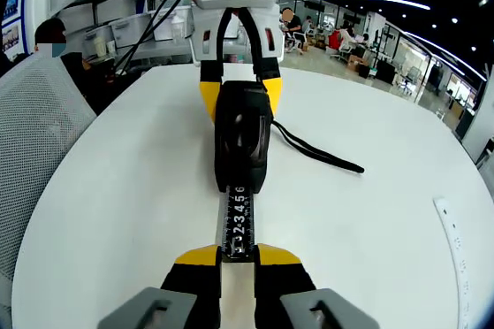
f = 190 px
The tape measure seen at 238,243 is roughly 2 centimetres across.
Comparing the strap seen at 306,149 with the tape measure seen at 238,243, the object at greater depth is the strap.
